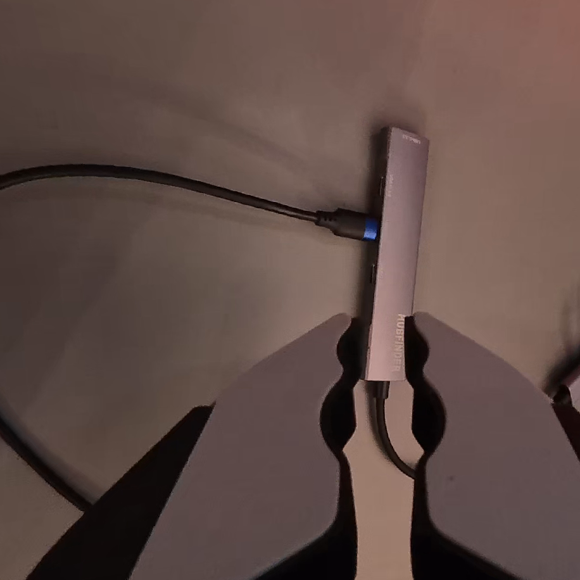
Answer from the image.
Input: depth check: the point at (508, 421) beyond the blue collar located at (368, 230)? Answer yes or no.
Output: no
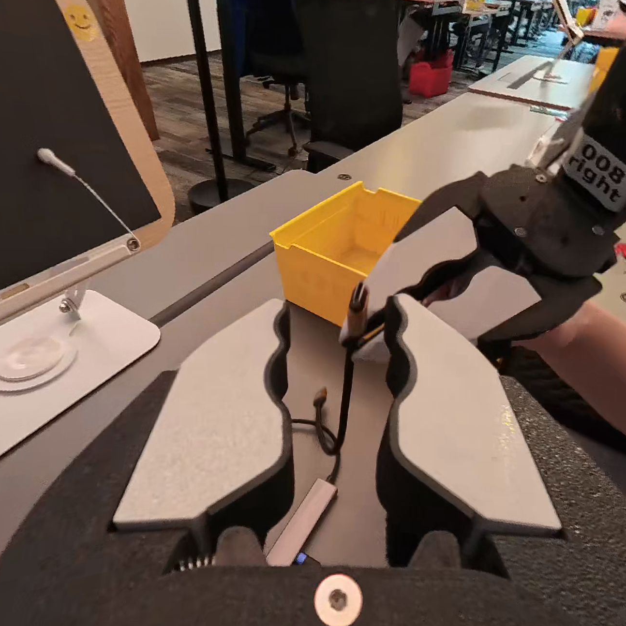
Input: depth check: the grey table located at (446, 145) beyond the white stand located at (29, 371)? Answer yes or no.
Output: yes
